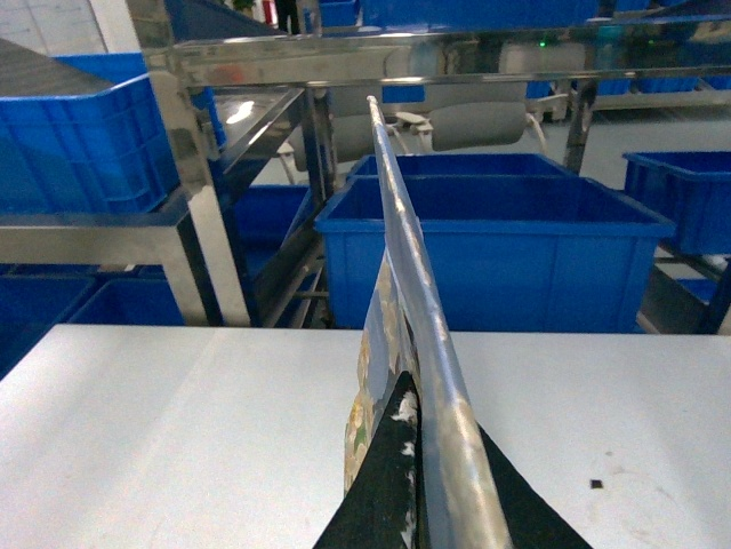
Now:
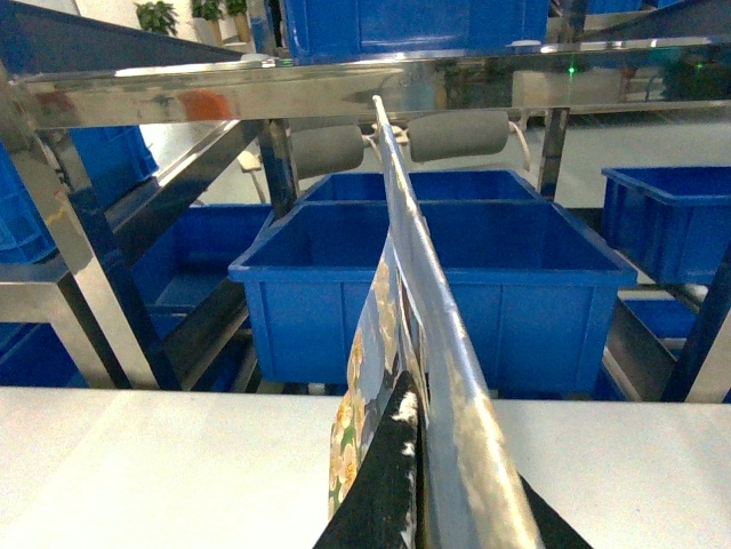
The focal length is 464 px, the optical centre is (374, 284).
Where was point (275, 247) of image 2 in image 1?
[343, 209]
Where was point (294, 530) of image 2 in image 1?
hidden
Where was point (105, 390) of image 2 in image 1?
[204, 327]
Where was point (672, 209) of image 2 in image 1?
[692, 185]
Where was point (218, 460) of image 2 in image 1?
[317, 378]
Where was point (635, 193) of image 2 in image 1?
[656, 173]
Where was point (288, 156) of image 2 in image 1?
[330, 139]
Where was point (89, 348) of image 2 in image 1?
[193, 289]
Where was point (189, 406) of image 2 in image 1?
[282, 339]
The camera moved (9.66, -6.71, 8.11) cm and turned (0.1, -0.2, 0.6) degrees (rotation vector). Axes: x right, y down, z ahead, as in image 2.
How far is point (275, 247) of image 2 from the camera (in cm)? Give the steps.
Match in image 1: (343, 209)
Lens distortion: small
Corrected for the turn = (343, 209) rotated by (-0.1, 0.2, -0.6) degrees = (344, 210)
Shift in x = 344 - 275 = 69 px
Pixels from centre = 344 - 374 = -30 px
Depth = (focal length × move right - pixels from centre × move ahead) / shift = (464 × 9.66 - (-30) × 8.11) / 69 = (4482.24 - (-243.3)) / 69 = 4725.54 / 69 = 68.5 cm
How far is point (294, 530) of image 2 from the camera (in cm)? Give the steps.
Match in image 1: hidden, so can't triangulate
Depth ≈ 41.6 cm
